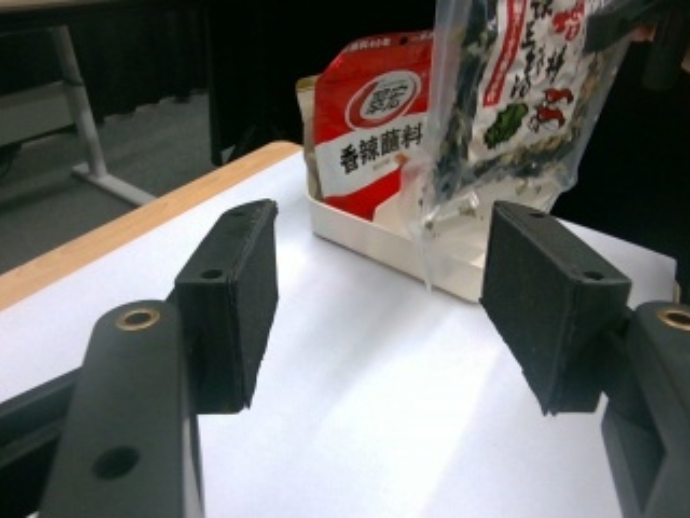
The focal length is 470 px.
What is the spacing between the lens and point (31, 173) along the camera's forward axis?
6.251 ft

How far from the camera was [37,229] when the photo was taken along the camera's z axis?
1614 millimetres

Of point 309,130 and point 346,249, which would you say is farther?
point 346,249

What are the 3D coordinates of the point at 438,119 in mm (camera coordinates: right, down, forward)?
(49, -73, 244)

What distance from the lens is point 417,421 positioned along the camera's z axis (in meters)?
0.342

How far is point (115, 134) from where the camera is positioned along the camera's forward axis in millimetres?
2253

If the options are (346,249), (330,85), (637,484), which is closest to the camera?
(637,484)

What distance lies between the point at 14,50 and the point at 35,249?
83.0 cm

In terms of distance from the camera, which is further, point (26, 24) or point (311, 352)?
point (26, 24)

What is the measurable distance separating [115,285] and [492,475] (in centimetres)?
35.9

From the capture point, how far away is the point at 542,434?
0.341m

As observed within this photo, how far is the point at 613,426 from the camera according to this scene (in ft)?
0.253

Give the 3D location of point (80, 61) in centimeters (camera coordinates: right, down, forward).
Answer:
(-121.6, -90.9, 216.3)

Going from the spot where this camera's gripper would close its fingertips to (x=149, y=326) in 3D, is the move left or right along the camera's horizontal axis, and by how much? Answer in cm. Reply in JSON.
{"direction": "left", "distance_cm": 3.7}

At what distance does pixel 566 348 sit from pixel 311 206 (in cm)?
42.6

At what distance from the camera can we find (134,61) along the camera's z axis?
235.6 centimetres

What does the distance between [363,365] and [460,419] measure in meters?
0.085

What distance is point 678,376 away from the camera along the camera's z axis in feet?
0.202

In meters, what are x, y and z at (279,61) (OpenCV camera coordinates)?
(-0.203, -0.612, 1.452)

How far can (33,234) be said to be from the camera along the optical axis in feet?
5.216

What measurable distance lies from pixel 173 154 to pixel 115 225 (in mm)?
1729

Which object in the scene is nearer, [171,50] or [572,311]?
[572,311]

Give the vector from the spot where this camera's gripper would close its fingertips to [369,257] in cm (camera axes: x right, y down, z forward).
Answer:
(2.0, 0.3, 38.7)

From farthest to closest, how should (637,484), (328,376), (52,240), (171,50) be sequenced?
(171,50) → (52,240) → (328,376) → (637,484)

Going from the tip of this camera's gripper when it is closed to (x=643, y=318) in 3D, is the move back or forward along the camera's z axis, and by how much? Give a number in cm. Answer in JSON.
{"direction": "back", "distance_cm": 3.4}

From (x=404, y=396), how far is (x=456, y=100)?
22.2 cm

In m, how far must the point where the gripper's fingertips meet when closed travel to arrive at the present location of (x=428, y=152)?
0.164
